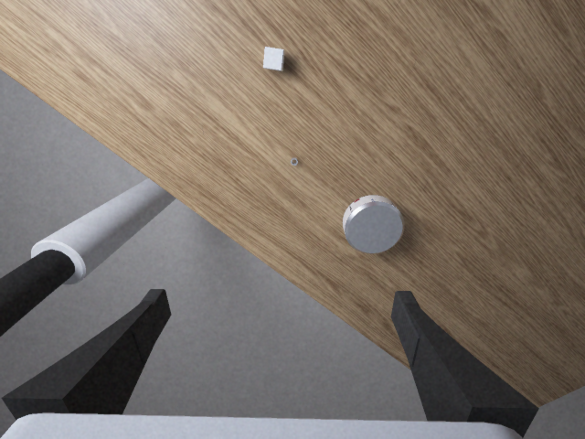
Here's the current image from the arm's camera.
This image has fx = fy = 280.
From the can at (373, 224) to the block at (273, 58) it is 0.25 m.
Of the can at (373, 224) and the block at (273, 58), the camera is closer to the block.
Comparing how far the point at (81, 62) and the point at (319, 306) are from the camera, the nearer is the point at (81, 62).
